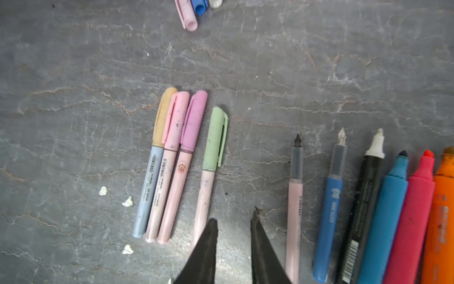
Along the approach axis only, how far from the fingertips to the pale pink pen at 180,98? Report lengths in millimetres.
100

End effector frame, image vertical: up or down toward the pale pink pen at 180,98?
up

How far apart sideways are the gripper tips and the pale pink pen at 180,98, and in what direction? Report lengths in millimetres.
left by 53

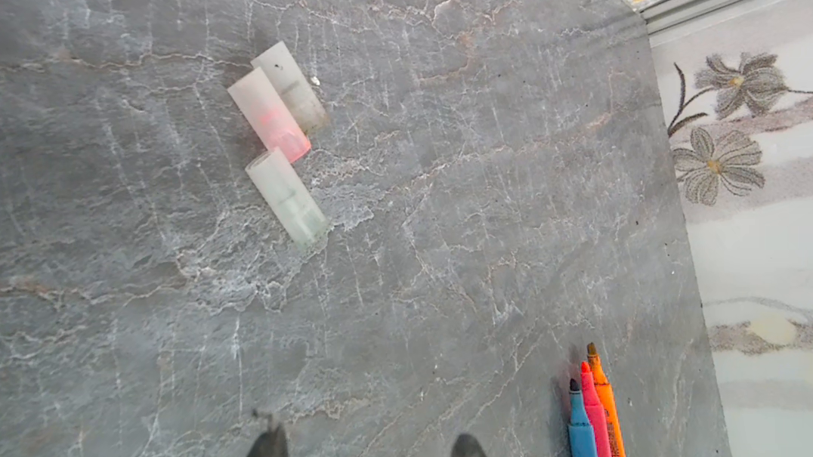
Along the approach axis only, how far from the fingertips to the translucent whitish pen cap at 255,94? Report lengths in millimetres.
118

End effector frame, image vertical: up or down toward the translucent whitish pen cap at 255,94?
up

How far apart sideways are the gripper tips and the translucent whitish pen cap at 255,94, and in what direction? Report lengths in millimetres.
left by 41

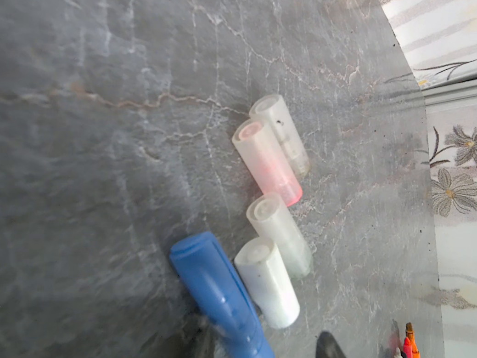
End effector frame, image vertical: up or down toward the blue pen cap at 205,269?
up

How far apart sideways are the gripper tips and the blue pen cap at 205,269, and in what direction? Report lengths in millimetres.
left by 15

